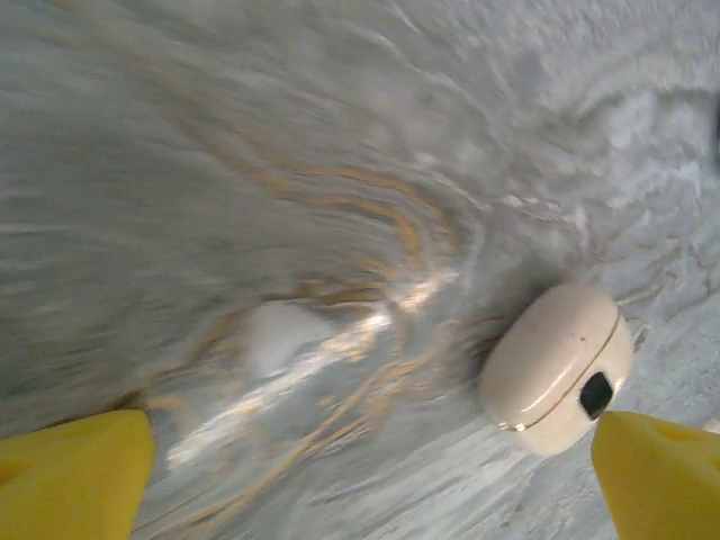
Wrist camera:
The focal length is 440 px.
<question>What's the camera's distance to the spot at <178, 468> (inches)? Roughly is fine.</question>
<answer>4 in.</answer>
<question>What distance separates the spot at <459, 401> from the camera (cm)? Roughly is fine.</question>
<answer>14 cm.</answer>
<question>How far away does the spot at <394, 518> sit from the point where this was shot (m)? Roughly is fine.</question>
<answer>0.14 m.</answer>
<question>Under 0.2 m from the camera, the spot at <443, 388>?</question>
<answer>Yep.</answer>
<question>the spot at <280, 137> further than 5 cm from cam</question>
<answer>Yep.</answer>
